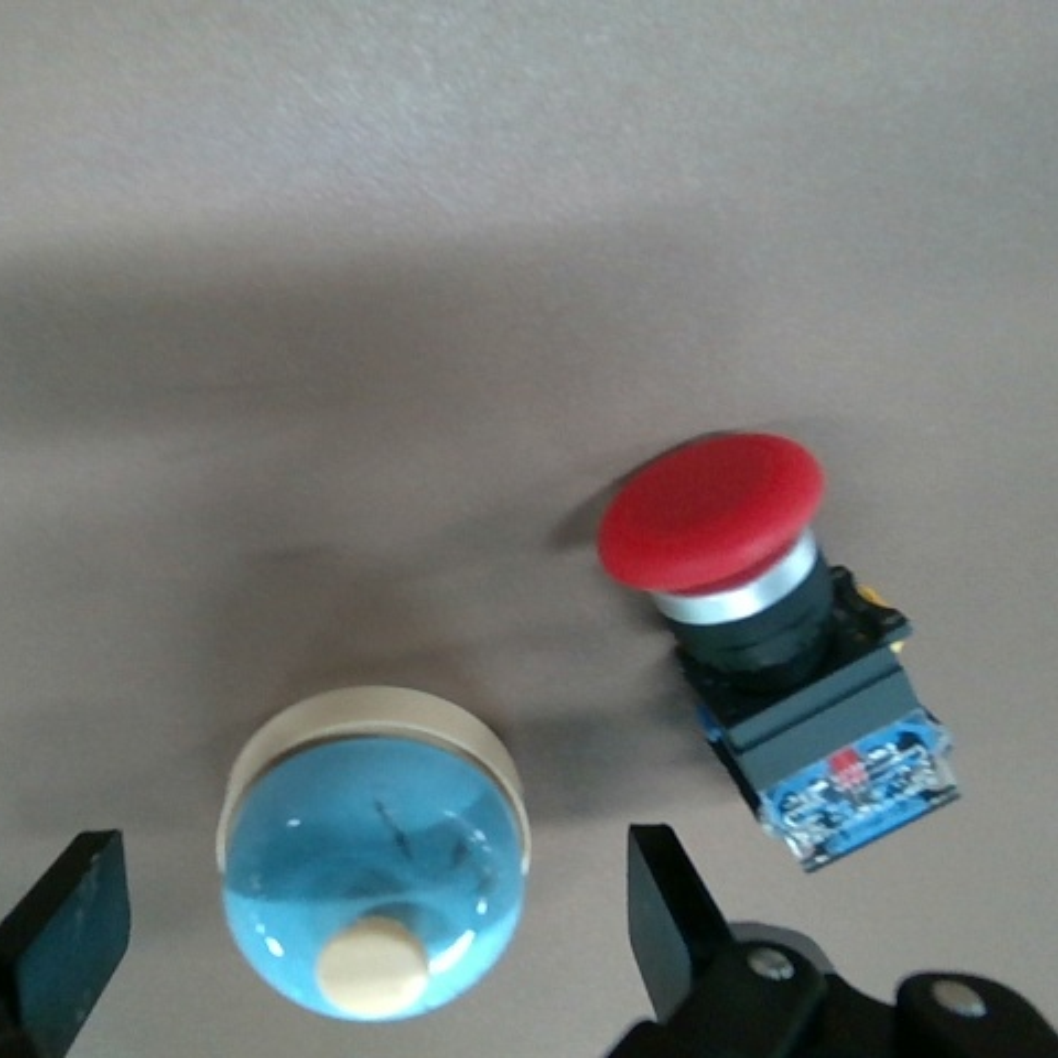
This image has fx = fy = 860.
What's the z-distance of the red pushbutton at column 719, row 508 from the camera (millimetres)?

about 136 mm

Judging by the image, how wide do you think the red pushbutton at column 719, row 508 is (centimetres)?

about 3.5 cm

